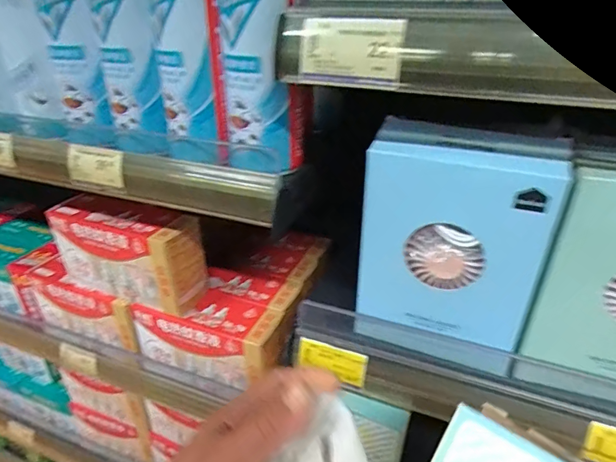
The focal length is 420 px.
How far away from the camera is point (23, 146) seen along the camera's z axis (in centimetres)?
43.6

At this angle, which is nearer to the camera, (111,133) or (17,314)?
(111,133)

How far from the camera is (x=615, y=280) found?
29.1 cm

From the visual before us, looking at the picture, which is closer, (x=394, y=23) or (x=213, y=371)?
(x=394, y=23)

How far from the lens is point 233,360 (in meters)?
0.480

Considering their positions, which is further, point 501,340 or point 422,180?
point 501,340

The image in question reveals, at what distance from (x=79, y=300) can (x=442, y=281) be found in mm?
456

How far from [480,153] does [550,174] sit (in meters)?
0.046

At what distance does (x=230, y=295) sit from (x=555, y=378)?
357 mm

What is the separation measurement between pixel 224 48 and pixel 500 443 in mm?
324

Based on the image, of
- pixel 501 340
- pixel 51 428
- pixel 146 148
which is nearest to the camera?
pixel 501 340

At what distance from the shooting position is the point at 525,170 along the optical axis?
0.905ft

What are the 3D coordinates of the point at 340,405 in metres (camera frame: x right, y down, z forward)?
(0.020, 0.107, 0.255)

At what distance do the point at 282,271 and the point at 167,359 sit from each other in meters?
0.185

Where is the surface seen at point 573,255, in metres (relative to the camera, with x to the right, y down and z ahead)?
(0.186, 0.017, 0.293)

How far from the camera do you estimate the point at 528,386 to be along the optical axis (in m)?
0.348

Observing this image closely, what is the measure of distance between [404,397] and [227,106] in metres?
0.307

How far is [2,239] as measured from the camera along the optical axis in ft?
2.227

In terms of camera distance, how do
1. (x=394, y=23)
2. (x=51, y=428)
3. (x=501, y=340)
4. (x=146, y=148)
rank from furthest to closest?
1. (x=51, y=428)
2. (x=146, y=148)
3. (x=501, y=340)
4. (x=394, y=23)

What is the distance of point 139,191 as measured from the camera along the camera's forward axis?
396mm

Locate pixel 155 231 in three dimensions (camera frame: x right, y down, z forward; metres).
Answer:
(-0.167, 0.000, 0.457)

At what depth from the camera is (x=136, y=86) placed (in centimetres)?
37.3

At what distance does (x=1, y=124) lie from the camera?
0.459 metres
